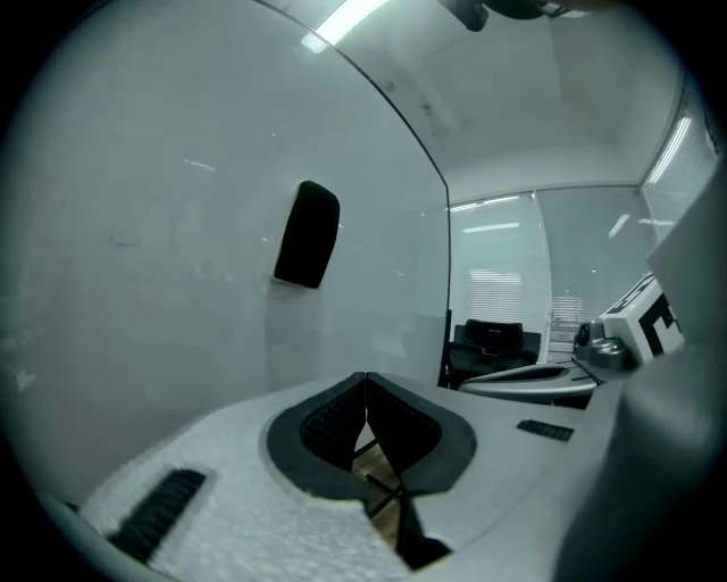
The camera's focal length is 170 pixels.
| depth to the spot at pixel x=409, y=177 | 39.6 cm |
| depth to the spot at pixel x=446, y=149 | 180.0 cm |
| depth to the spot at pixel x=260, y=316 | 15.5 cm |
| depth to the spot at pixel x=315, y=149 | 19.2 cm |
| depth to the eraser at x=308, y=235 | 15.5 cm |
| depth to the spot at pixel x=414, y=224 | 40.5 cm |
